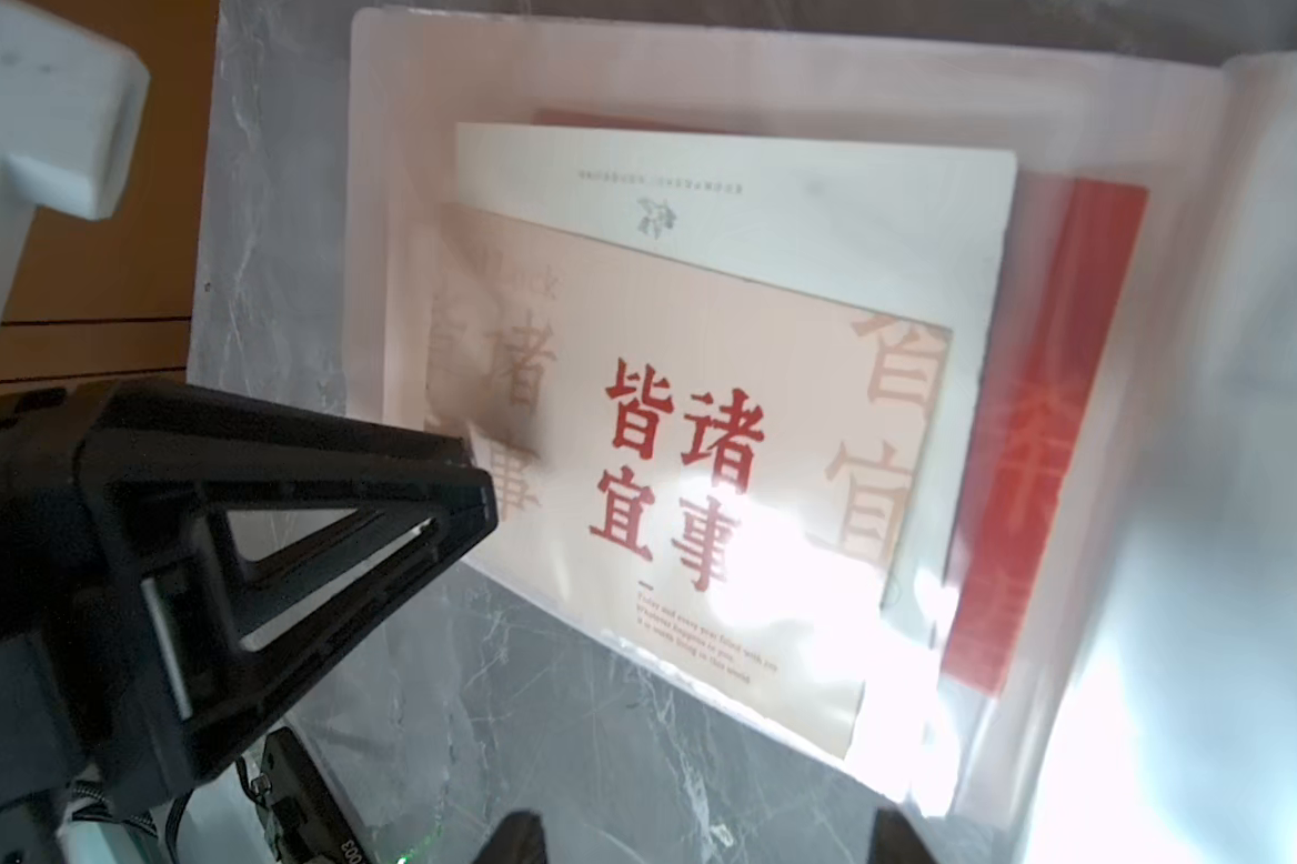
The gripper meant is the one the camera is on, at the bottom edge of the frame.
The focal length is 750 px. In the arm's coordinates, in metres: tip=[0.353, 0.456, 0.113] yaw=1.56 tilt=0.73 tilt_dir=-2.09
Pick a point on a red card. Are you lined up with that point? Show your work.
Red card: pixel (1044, 470)
Spot straight below the gripper: (936, 646)
Error right in the picture: about 0.020 m
Error up in the picture: about 0.037 m
Picture right, in the arm's axes = (cos(yaw), sin(yaw)) = (cos(1.56), sin(1.56)) = (0.011, 1.000)
Picture up, in the arm's axes = (-sin(yaw), cos(yaw)) = (-1.000, 0.011)
Move = error right * picture right + error up * picture up = 0.020 * (0.011, 1.000) + 0.037 * (-1.000, 0.011) = (-0.037, 0.020) m
Target = tip + move = (0.353, 0.456) + (-0.037, 0.020) = (0.316, 0.476) m
Length of the move = sqrt((-0.037)^2 + 0.020^2) = 0.042 m
Lined up (within 0.02 m)? 0.042 >= 0.02, so no
